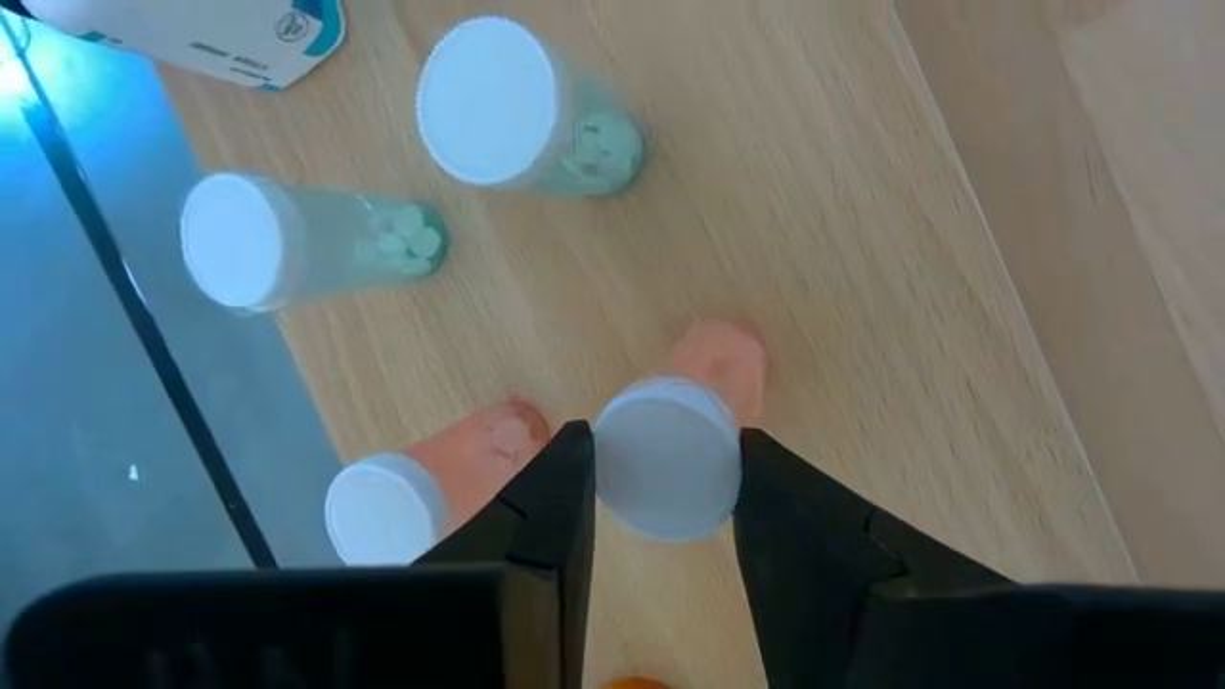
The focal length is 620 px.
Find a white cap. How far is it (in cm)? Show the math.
Pixel: (665, 427)
Opposite edges: (667, 377), (667, 540)
Size in pixels = 540 - 377 = 163 px
Real size ≈ 2.7 cm
Depth = focal length * real size / size in pixels = 620 * 2.7 / 163 = 10.3 cm
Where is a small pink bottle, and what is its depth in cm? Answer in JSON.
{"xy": [410, 494], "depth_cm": 12.2}
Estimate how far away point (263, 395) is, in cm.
135.6
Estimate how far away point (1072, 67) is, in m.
0.16
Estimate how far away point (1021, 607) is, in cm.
3.7
